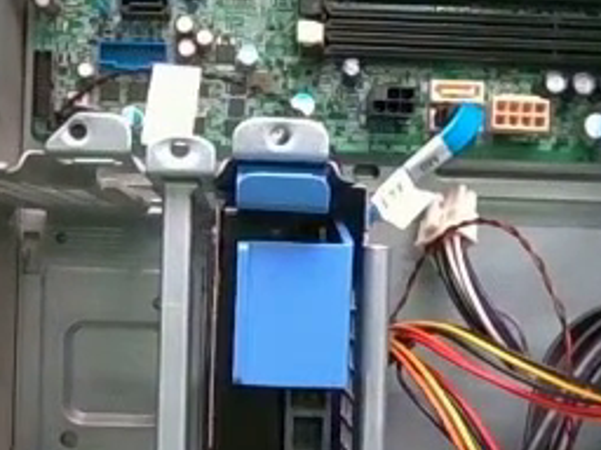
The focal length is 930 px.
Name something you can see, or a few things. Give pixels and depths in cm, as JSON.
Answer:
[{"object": "disk", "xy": [285, 401], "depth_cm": 17.0}]

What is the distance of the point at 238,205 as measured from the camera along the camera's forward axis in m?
0.163

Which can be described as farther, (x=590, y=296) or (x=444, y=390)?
(x=590, y=296)

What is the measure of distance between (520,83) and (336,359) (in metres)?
0.175

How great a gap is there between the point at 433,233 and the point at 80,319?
12.4 cm

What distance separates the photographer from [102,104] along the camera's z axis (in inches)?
11.95

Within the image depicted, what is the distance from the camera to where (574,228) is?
0.325 metres

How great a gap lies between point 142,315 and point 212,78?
0.277 ft

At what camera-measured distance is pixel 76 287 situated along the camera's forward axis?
31.8cm

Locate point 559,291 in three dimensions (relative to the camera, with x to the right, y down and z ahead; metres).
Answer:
(0.089, 0.023, 0.324)

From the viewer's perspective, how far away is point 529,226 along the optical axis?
1.061ft

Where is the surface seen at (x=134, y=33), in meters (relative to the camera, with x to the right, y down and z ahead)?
(-0.054, -0.063, 0.306)

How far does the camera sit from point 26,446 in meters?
0.312

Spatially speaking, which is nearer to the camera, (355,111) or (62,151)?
(62,151)

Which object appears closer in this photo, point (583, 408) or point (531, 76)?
point (583, 408)

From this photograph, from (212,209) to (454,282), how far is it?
0.142 m

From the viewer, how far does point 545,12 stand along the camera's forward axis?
31.4 centimetres

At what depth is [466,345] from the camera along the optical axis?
27.1 cm
